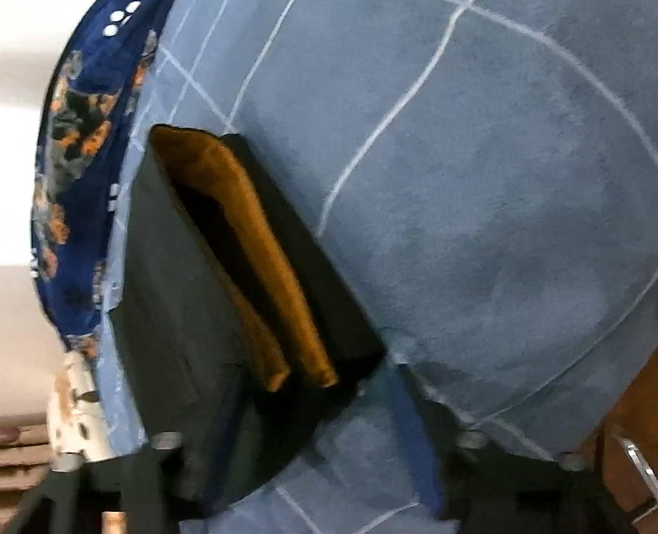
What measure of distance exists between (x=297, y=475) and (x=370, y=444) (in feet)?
0.195

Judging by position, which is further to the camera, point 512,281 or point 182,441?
point 512,281

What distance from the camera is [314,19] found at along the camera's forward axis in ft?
0.530

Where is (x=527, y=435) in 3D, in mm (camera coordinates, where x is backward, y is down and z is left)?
(-101, 59, -71)

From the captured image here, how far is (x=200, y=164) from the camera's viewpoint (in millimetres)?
191

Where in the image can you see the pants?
[179,321]

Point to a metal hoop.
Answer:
[654, 501]

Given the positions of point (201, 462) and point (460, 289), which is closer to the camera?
point (201, 462)

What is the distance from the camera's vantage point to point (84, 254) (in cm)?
50.2

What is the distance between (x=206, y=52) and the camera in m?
0.255

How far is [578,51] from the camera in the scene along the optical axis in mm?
73

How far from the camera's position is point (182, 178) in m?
0.196

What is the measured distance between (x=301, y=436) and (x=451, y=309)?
9.0 centimetres

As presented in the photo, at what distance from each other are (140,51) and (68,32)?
209 millimetres

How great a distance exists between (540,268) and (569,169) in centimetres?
3.3

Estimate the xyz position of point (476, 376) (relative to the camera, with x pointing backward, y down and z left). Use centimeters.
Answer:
(-11.6, 3.9, -5.3)

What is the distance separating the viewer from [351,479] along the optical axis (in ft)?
0.504

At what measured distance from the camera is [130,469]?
0.062m

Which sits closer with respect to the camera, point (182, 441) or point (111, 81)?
point (182, 441)
